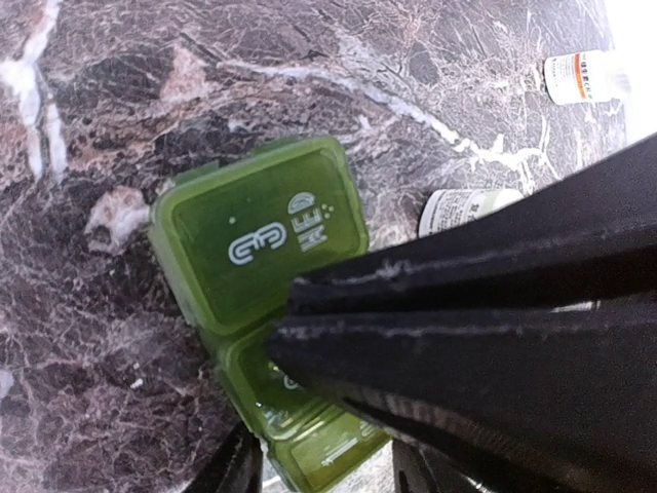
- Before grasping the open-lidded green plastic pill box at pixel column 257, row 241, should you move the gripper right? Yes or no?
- No.
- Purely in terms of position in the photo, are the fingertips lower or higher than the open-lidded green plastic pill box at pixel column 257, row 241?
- Lower.
